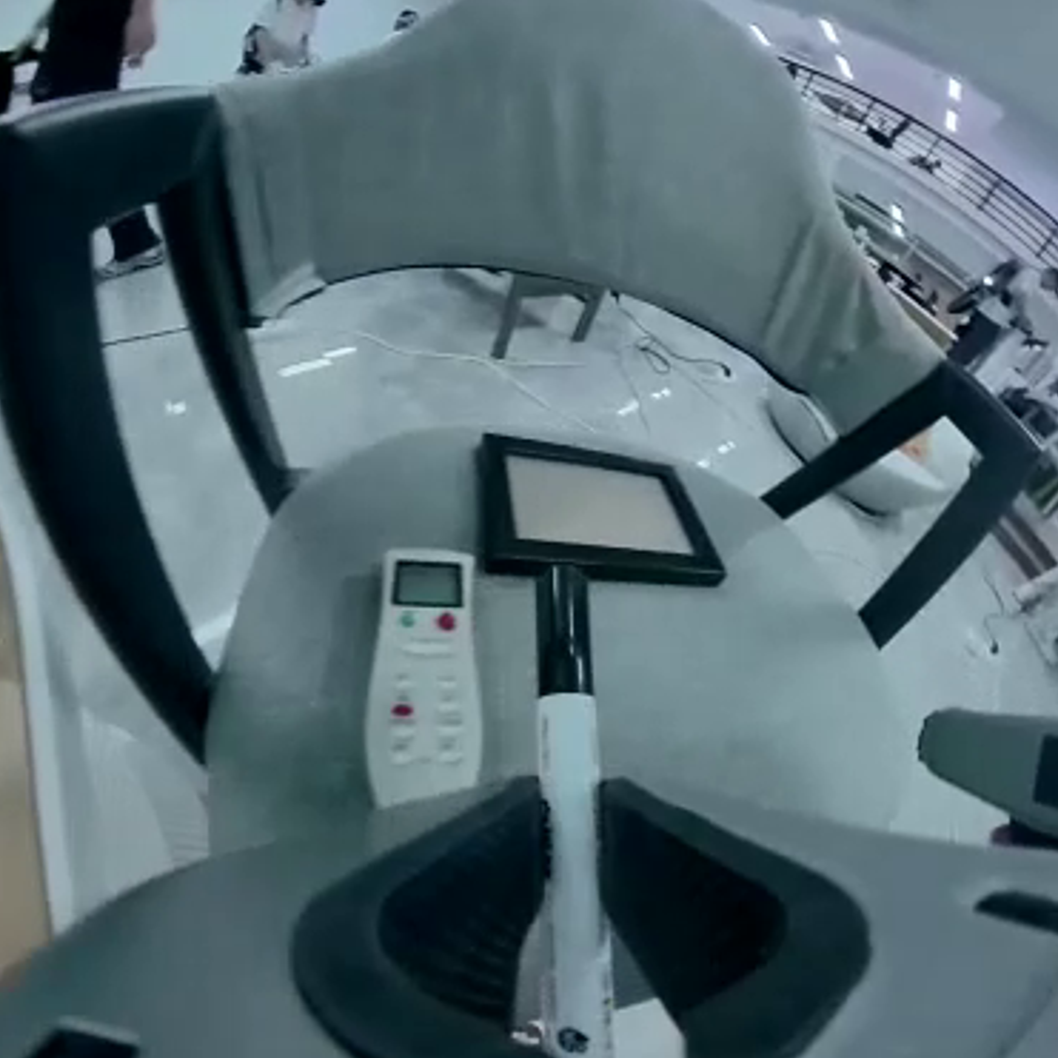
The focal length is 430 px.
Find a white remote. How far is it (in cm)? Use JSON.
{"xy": [423, 720], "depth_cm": 14.7}
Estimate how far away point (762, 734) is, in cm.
21.7
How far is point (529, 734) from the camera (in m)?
0.180
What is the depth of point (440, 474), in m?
0.266
